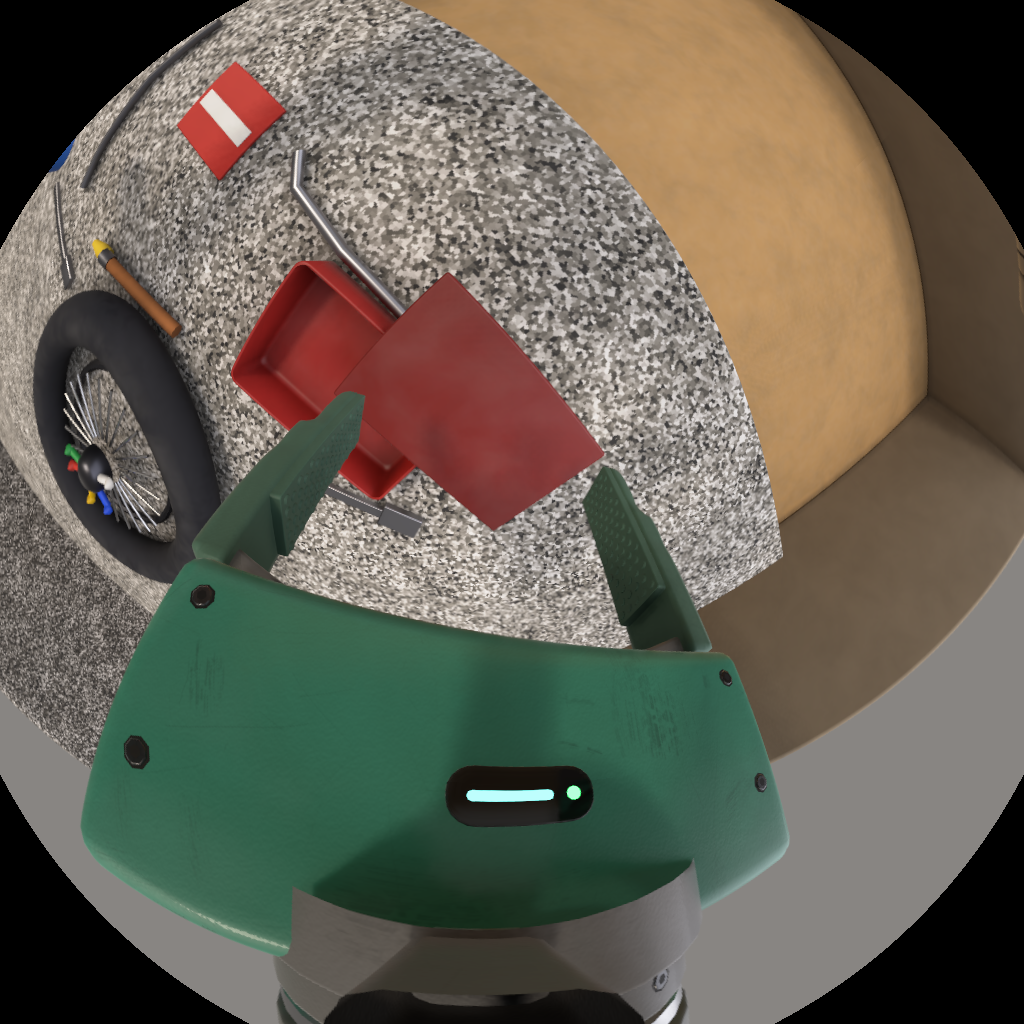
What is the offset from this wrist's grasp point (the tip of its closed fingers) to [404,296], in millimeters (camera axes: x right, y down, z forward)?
(-73, -146, 86)

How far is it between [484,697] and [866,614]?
186.0cm

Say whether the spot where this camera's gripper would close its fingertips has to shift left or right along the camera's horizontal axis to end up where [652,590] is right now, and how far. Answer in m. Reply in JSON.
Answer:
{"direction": "right", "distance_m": 0.055}

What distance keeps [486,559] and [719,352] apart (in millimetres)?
342

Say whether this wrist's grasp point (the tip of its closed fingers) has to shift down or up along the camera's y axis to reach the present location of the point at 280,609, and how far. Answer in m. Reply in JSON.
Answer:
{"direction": "down", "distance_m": 0.039}

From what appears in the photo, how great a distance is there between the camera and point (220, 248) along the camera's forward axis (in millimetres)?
166

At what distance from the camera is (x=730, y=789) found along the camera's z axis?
37 mm

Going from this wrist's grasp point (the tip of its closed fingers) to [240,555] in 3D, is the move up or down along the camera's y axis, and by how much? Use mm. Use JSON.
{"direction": "down", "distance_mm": 35}

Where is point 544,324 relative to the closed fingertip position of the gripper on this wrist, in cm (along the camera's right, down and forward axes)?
(3.9, -12.6, 10.8)

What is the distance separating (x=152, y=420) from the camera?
197mm

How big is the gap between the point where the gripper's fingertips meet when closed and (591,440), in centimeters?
14.0

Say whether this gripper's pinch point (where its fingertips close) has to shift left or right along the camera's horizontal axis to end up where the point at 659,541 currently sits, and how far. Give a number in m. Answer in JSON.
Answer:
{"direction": "right", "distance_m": 0.065}

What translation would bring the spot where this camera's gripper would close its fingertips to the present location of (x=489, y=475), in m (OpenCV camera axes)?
(-0.005, -0.004, 0.130)

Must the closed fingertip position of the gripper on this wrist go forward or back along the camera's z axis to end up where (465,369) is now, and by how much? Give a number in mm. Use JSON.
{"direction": "forward", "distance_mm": 76}

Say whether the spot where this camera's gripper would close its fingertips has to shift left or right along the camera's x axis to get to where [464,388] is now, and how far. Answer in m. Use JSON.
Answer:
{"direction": "left", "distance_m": 0.020}

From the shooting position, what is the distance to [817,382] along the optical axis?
102.2 cm

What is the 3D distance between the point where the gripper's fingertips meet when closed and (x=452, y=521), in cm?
23.9

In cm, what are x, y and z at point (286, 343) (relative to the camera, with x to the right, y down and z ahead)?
(-20.0, -14.9, 23.6)

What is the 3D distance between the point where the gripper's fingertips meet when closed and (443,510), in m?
0.230

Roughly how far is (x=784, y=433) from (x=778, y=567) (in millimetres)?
684
